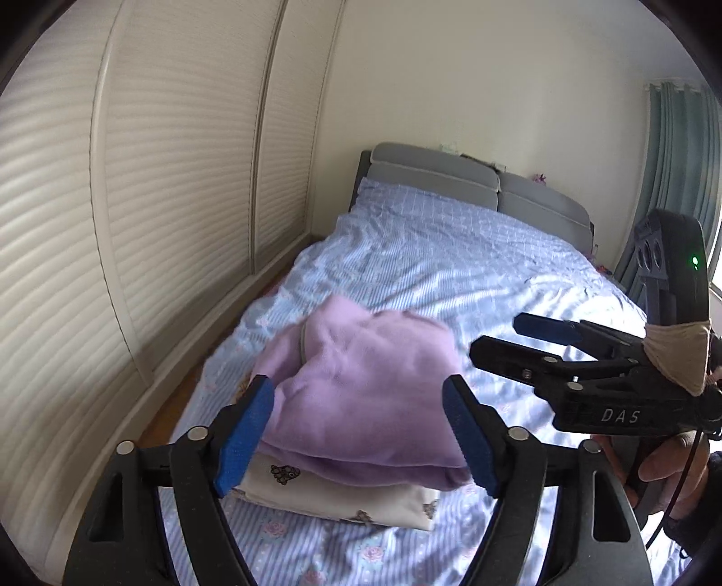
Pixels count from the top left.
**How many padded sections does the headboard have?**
The headboard has two padded sections.

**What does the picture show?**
A bedroom where folded lilac fabric sits on a cream patterned item on a bed with blue striped bedding, with black grippers in the foreground.

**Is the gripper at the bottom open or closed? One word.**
Open

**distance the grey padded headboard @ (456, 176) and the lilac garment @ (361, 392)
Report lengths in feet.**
6.0 feet

